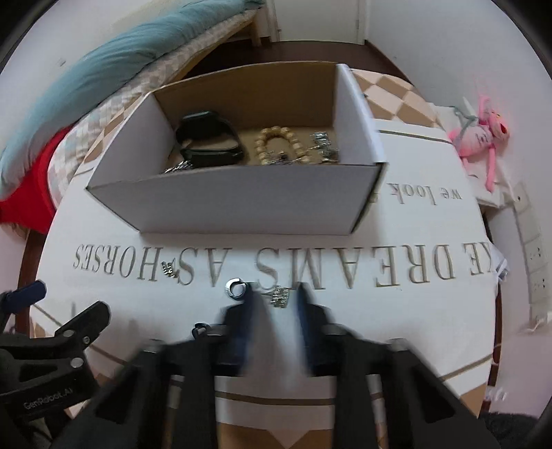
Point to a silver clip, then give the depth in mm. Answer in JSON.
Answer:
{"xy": [169, 268], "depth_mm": 146}

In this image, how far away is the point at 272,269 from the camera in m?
0.137

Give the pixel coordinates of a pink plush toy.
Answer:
[480, 138]

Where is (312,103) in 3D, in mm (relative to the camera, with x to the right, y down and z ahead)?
(34, -117, 162)

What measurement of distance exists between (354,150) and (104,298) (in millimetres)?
232

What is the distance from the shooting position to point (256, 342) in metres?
0.119

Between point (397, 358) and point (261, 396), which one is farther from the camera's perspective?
point (261, 396)

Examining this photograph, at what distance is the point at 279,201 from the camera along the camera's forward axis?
10.8 centimetres

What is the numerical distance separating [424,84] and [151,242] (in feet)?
4.468

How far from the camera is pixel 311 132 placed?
18.1cm

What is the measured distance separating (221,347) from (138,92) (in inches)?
23.64

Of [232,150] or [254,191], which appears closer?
[254,191]

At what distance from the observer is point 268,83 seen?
14.7cm

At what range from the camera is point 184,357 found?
0.215 ft

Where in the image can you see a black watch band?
[207,142]

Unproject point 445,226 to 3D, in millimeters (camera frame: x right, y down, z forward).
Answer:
(140, -7, 132)

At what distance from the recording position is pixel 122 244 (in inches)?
6.34

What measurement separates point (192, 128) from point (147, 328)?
183 millimetres

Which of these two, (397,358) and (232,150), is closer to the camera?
(397,358)

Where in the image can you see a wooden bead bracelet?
(279, 145)

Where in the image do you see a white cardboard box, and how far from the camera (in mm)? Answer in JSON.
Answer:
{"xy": [242, 197], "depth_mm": 106}

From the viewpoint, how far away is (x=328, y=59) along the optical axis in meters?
1.172

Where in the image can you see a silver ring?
(236, 288)
